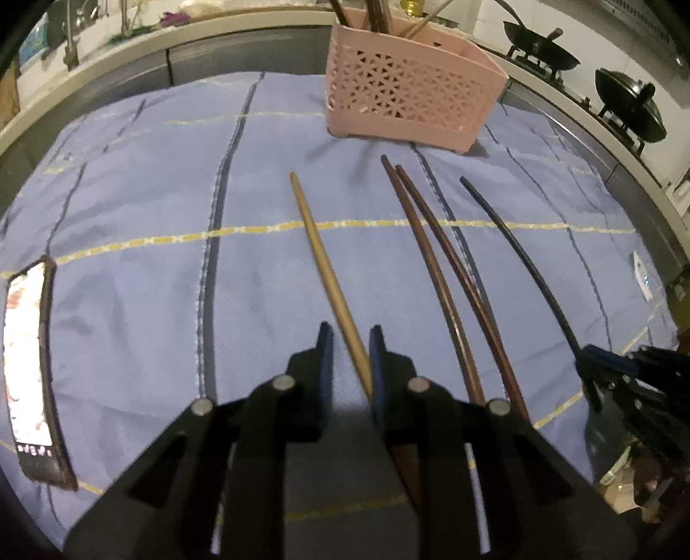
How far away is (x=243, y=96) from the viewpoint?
24.3 centimetres

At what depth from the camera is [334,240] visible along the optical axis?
0.154 m

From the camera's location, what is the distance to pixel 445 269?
0.525ft

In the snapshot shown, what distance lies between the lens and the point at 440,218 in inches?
7.24

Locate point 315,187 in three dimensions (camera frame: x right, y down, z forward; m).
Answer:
(-0.023, -0.058, 0.174)

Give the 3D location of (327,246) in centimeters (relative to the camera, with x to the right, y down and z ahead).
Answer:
(-1.3, -1.5, 15.1)

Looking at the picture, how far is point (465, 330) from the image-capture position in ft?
0.463

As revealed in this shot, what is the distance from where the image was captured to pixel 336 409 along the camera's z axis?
0.108m

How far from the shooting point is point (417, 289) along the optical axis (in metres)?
0.148

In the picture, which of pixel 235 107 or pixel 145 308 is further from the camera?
pixel 235 107

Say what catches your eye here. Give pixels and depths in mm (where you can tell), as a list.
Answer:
- basket (410, 99): 189 mm
- light wooden chopstick (321, 259): 144 mm
- black chopstick (518, 254): 183 mm
- white tag (641, 276)
- phone (28, 366)

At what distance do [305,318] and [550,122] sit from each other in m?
0.738

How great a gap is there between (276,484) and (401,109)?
25.3cm

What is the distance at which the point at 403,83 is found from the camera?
176 mm

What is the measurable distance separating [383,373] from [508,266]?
0.144 m

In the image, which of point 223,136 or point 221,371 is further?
point 223,136

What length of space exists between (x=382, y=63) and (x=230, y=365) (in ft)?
0.742

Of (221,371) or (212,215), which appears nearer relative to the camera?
(221,371)
